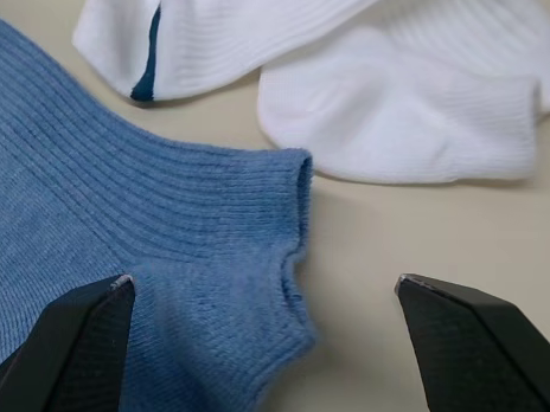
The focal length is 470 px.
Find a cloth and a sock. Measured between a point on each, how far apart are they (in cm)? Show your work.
Cloth: at (23, 195), depth ≈ 14.3 cm
Sock: at (381, 114), depth ≈ 13.6 cm
Difference across the image ≈ 11.1 cm
Depth difference = 14.3 - 13.6 = 0.7 cm
Total distance = √(difference across the image² + depth difference²) = √(11.1² + 0.7²) = 11.1 cm
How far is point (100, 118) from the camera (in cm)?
15.0
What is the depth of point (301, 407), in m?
0.09
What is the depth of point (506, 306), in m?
0.07
